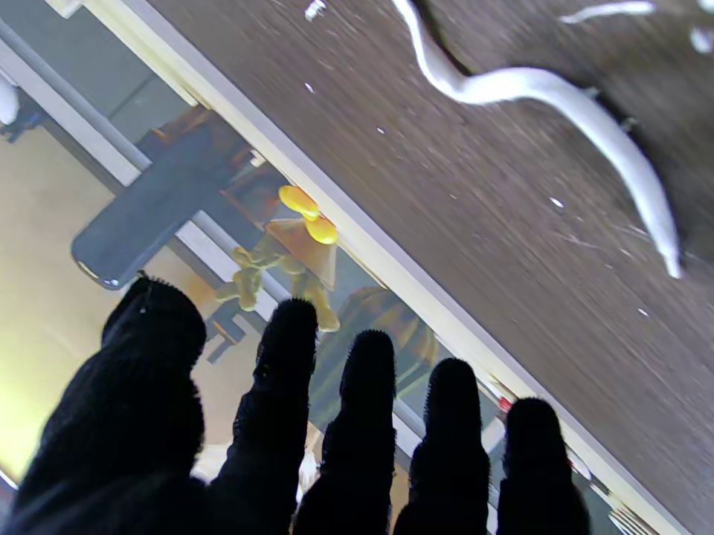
Find the distance between the spot at 316,290 and the camera.
A. 485 mm
B. 1531 mm
C. 862 mm
D. 2719 mm
A. 485 mm
In three-dimensional space, how far apart are the spot at 177,172 and the spot at 316,290?
A. 445 mm
B. 898 mm
C. 220 mm
C. 220 mm
The spot at 177,172 closer than 1000 mm to the lens?
A. No
B. Yes
B. Yes
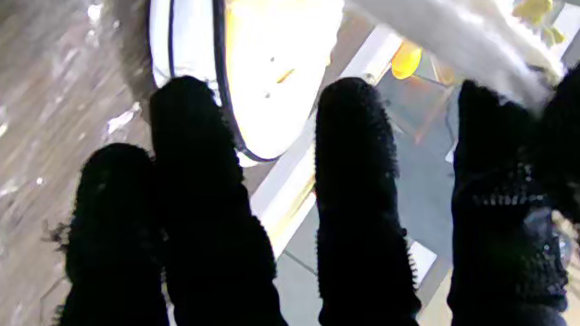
Find the distance between the spot at 119,122 and the camera.
A. 417 mm
B. 102 mm
C. 841 mm
D. 207 mm
D. 207 mm
In three-dimensional space, how far apart are the spot at 435,154 and the spot at 406,123?
A. 20 mm
B. 44 mm
B. 44 mm
The spot at 435,154 closer than 400 mm to the lens?
A. No
B. Yes
A. No
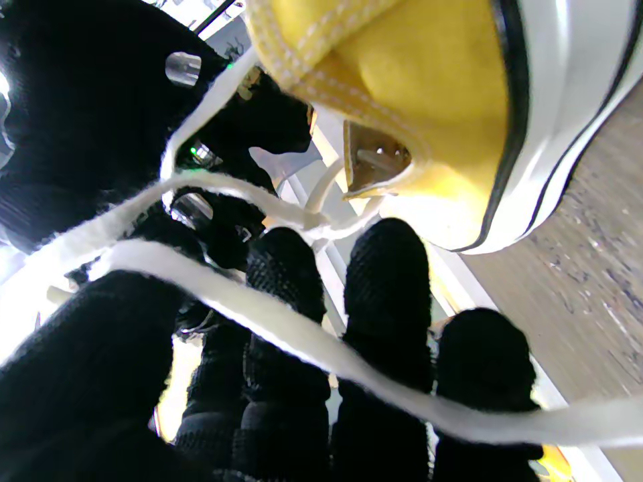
Find the distance between the spot at 286,302 and the camera.
A. 46 mm
B. 80 mm
C. 15 mm
D. 26 mm
B. 80 mm
In three-dimensional space, how far apart are the spot at 90,373 and the spot at 286,302?
A. 39 mm
B. 56 mm
C. 115 mm
D. 80 mm
A. 39 mm
The spot at 343,246 closer than 200 mm to the lens?
A. Yes
B. No
B. No
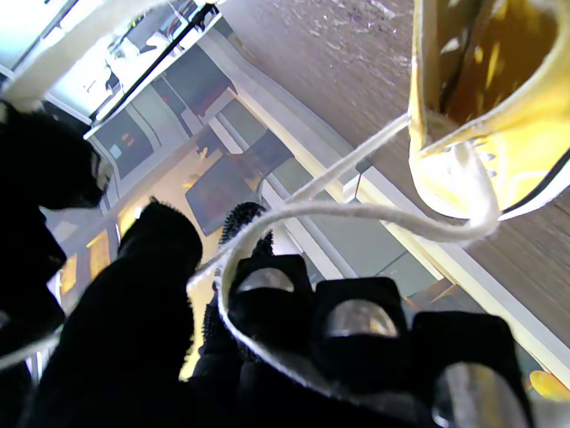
Find the distance between the spot at 95,257 and the camera.
A. 815 mm
B. 433 mm
A. 815 mm
In three-dimensional space, how far apart are the spot at 95,257 and the spot at 63,288?
A. 118 mm
B. 234 mm
C. 59 mm
D. 30 mm
A. 118 mm
The spot at 537,357 closer than 500 mm to the lens?
A. No
B. Yes
B. Yes
